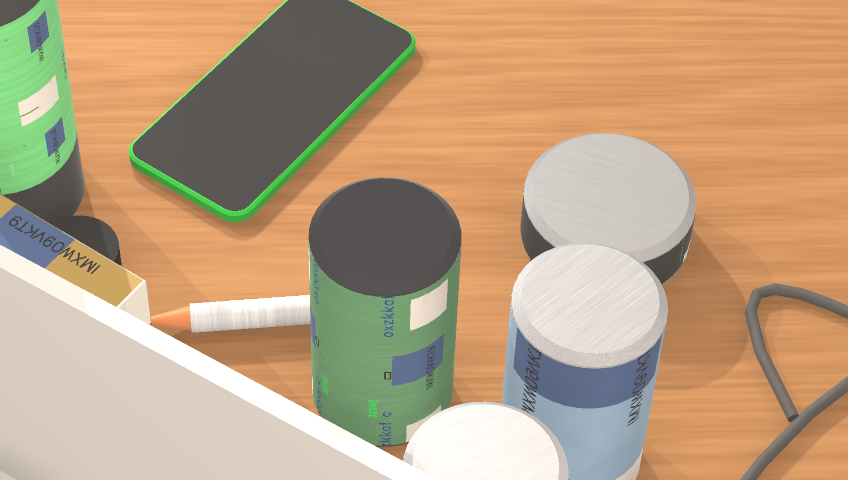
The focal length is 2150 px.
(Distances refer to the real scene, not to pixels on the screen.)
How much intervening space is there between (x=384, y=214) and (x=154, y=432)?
141 millimetres

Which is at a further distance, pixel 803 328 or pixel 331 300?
pixel 803 328

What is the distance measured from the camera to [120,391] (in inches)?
33.88

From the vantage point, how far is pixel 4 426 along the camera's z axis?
94.7cm

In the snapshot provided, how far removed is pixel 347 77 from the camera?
113.7 cm

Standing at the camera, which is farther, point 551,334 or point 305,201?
point 305,201

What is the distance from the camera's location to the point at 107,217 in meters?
1.083

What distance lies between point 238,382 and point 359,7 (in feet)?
1.319

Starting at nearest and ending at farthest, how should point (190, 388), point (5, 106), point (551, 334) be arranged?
1. point (190, 388)
2. point (551, 334)
3. point (5, 106)

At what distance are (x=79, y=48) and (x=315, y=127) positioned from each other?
14.3 centimetres

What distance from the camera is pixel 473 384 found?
1.023 metres

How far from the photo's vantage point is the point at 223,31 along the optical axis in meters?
1.168

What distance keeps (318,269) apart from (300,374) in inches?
4.67

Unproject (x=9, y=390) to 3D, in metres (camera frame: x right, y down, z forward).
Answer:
(-0.177, 0.064, 0.918)

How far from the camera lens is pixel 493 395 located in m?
1.020

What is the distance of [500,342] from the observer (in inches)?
40.92

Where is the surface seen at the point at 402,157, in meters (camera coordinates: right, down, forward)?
(-0.011, -0.043, 1.113)

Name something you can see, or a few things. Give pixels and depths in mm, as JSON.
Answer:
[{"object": "can", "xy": [383, 307], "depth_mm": 913}]
